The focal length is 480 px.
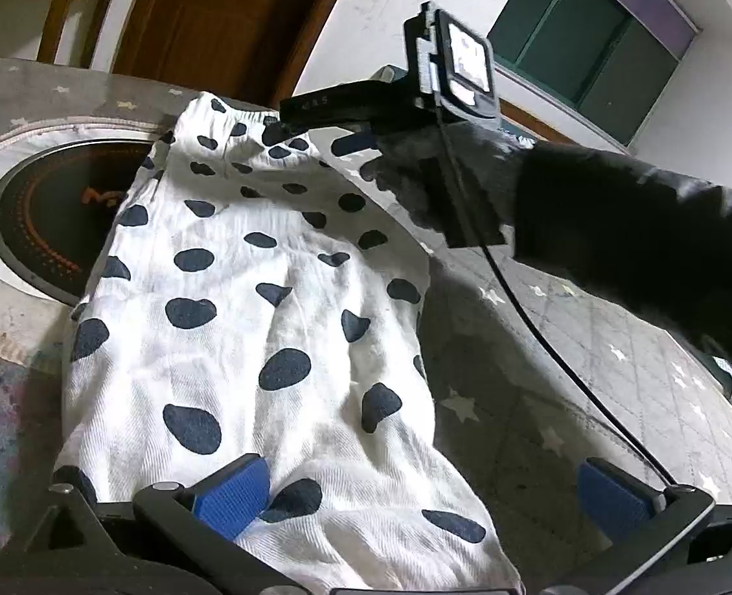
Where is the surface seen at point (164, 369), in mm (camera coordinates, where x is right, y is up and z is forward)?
(-70, -23, 154)

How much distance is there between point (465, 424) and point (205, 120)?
1.116 ft

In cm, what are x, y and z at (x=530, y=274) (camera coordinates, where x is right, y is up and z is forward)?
(16.6, 2.5, 46.9)

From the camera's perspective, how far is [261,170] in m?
0.358

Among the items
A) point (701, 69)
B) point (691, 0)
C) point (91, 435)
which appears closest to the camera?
point (91, 435)

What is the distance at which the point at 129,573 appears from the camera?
5.8 cm

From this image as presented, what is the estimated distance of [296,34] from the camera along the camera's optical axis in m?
2.093

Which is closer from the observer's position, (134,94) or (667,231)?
(667,231)

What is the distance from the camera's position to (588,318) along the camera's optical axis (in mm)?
440

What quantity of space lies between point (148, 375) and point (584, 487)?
139 mm

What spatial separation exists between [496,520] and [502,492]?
19 millimetres

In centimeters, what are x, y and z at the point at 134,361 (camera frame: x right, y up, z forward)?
(-8.0, -2.0, 15.0)

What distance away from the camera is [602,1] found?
273.3 centimetres

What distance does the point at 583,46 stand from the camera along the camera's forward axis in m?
2.962

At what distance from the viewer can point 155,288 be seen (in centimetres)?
19.7

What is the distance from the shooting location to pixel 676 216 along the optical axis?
23.5 centimetres

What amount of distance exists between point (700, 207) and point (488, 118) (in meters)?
0.171

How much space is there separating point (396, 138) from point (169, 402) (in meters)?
0.257

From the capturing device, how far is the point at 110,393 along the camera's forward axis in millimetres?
130

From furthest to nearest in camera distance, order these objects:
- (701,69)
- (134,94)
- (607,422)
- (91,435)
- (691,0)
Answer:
1. (701,69)
2. (691,0)
3. (134,94)
4. (607,422)
5. (91,435)

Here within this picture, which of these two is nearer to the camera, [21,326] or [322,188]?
[21,326]

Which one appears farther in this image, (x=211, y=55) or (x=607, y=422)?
(x=211, y=55)

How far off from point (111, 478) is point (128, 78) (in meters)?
0.555
